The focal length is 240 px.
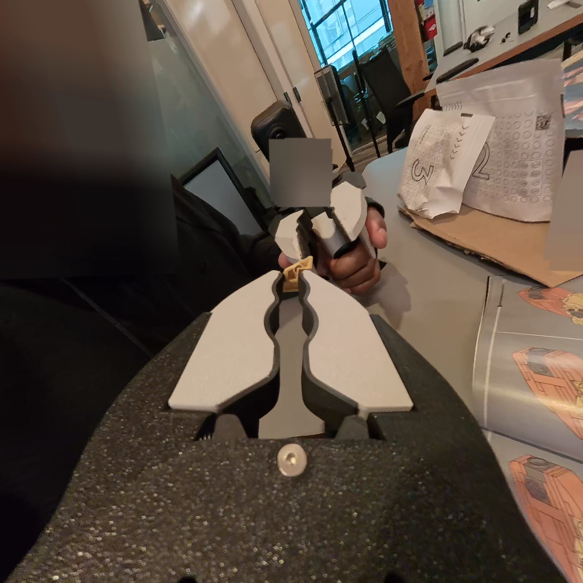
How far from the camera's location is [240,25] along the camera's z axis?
2.401 meters

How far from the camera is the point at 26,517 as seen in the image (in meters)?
0.189

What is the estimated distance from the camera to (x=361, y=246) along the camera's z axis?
0.240 metres

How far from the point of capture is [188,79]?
205.1 centimetres

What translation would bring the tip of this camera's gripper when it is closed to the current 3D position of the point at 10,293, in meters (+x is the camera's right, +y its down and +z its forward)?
(-0.234, 0.011, 0.060)

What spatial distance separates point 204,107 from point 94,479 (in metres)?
2.787

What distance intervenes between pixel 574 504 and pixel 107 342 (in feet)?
1.128

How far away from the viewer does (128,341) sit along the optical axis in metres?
0.250

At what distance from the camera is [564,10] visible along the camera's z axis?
1151 millimetres

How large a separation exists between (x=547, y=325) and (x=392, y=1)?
2.998 meters

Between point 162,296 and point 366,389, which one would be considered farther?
point 162,296

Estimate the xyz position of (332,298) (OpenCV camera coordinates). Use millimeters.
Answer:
(17, 3, 105)

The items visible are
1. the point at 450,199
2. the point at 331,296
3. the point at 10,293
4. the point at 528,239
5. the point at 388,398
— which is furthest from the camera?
the point at 450,199

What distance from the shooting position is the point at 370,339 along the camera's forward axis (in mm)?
84

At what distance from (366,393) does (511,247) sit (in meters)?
0.283

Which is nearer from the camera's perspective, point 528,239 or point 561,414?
point 561,414

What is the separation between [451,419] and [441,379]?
0.48 inches

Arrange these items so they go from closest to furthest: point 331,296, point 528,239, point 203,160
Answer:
point 331,296 → point 528,239 → point 203,160

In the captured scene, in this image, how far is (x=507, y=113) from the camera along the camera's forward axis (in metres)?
0.226

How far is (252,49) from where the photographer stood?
99.07 inches

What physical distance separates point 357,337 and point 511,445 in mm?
145

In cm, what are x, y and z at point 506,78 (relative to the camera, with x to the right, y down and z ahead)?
(18.8, -18.6, 21.4)

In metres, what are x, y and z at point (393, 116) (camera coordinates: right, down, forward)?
(0.740, -1.275, 1.782)

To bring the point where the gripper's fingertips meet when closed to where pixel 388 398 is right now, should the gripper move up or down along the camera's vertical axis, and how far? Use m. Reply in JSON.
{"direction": "down", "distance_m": 0.038}

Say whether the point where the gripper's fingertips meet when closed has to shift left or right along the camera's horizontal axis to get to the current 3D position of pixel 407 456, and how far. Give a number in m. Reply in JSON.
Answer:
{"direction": "right", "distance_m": 0.024}

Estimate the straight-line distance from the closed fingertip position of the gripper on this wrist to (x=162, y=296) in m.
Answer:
0.206

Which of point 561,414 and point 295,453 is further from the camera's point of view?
point 561,414
